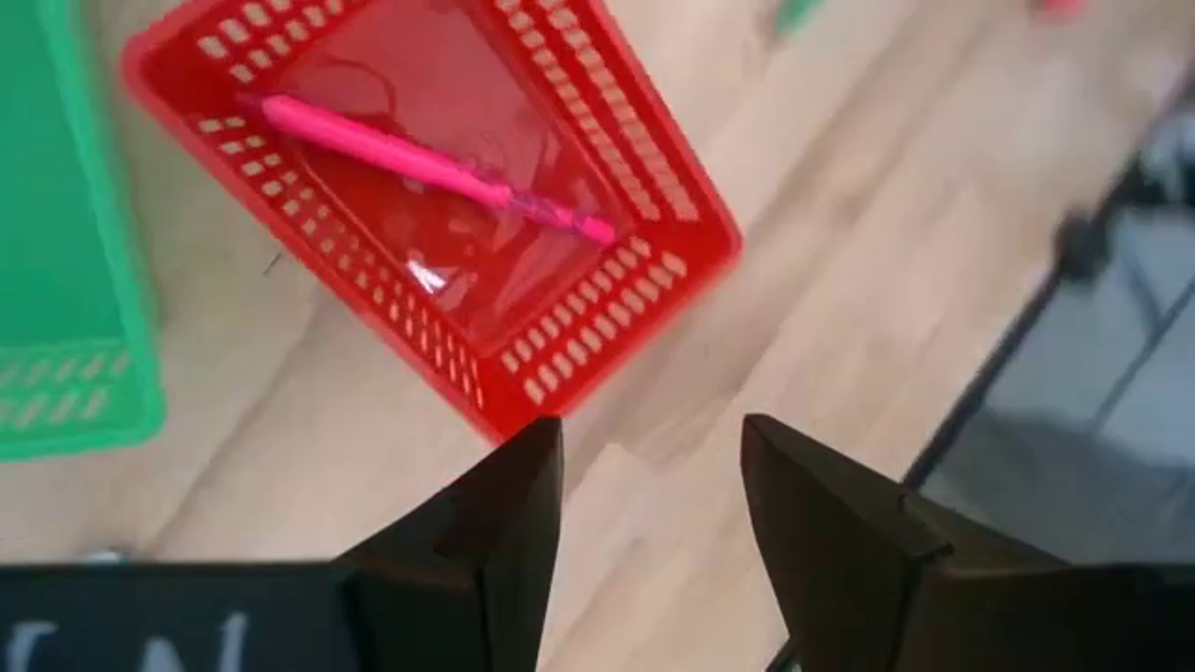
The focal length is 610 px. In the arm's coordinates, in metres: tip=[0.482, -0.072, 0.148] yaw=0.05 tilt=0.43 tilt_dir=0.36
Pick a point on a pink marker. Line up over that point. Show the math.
Pink marker: at (301, 120)
Where the gripper would land: (480, 316)
Offset right in the picture ≈ -0.057 m
Offset up in the picture ≈ 0.070 m
Picture right, in the arm's axes = (cos(yaw), sin(yaw)) = (cos(0.05), sin(0.05)) = (0.999, 0.050)
Picture up, in the arm's axes = (-sin(yaw), cos(yaw)) = (-0.050, 0.999)
Move = offset right × picture right + offset up × picture up = -0.057 × (0.999, 0.050) + 0.070 × (-0.050, 0.999) = (-0.060, 0.067) m
Target = tip + move = (0.482, -0.072) + (-0.060, 0.067) = (0.422, -0.005) m
Length of the move = √((-0.060)² + 0.067²) = 0.090 m
Lined up before moving (within 0.02 m)? 0.090 ≥ 0.02, so no
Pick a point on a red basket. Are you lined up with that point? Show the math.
Red basket: at (505, 81)
Where the gripper would land: (480, 316)
Offset right in the picture ≈ 0.011 m
Offset up in the picture ≈ 0.089 m
Picture right, in the arm's axes = (cos(yaw), sin(yaw)) = (cos(0.05), sin(0.05)) = (0.999, 0.050)
Picture up, in the arm's axes = (-sin(yaw), cos(yaw)) = (-0.050, 0.999)
Move = offset right × picture right + offset up × picture up = 0.011 × (0.999, 0.050) + 0.089 × (-0.050, 0.999) = (0.007, 0.089) m
Target = tip + move = (0.482, -0.072) + (0.007, 0.089) = (0.489, 0.017) m
Length of the move = √(0.007² + 0.089²) = 0.089 m
Lined up (within 0.02 m)? 0.089 ≥ 0.02, so no
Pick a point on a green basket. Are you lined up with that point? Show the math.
Green basket: at (81, 389)
Where the gripper would land: (480, 316)
Offset right in the picture ≈ -0.124 m
Offset up in the picture ≈ -0.008 m
Picture right, in the arm's axes = (cos(yaw), sin(yaw)) = (cos(0.05), sin(0.05)) = (0.999, 0.050)
Picture up, in the arm's axes = (-sin(yaw), cos(yaw)) = (-0.050, 0.999)
Move = offset right × picture right + offset up × picture up = -0.124 × (0.999, 0.050) + (-0.008) × (-0.050, 0.999) = (-0.123, -0.014) m
Target = tip + move = (0.482, -0.072) + (-0.123, -0.014) = (0.359, -0.086) m
Length of the move = √((-0.123)² + (-0.014)²) = 0.124 m
Lined up (within 0.02 m)? 0.124 ≥ 0.02, so no
